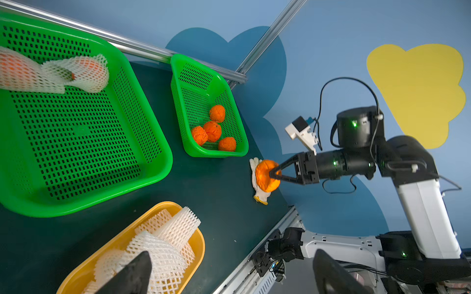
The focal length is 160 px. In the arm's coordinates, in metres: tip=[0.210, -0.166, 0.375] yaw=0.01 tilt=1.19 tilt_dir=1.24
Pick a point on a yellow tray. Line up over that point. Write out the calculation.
Yellow tray: pixel (74, 284)
Spot straight below the gripper: (118, 270)
Offset right in the picture ≈ -0.062 m
Offset up in the picture ≈ -0.019 m
Picture right, in the arm's axes = (cos(yaw), sin(yaw)) = (cos(0.01), sin(0.01)) = (1.000, 0.010)
Picture up, in the arm's axes = (-sin(yaw), cos(yaw)) = (-0.010, 1.000)
Move = offset right * picture right + offset up * picture up = -0.062 * (1.000, 0.010) + (-0.019) * (-0.010, 1.000) = (-0.062, -0.020) m
New position = tip + move = (0.210, -0.166) + (-0.062, -0.020) = (0.148, -0.186) m
Distance to move = sqrt((-0.062)^2 + (-0.020)^2) = 0.065 m
Lined up before moving (within 0.02 m)? 0.065 >= 0.02, so no
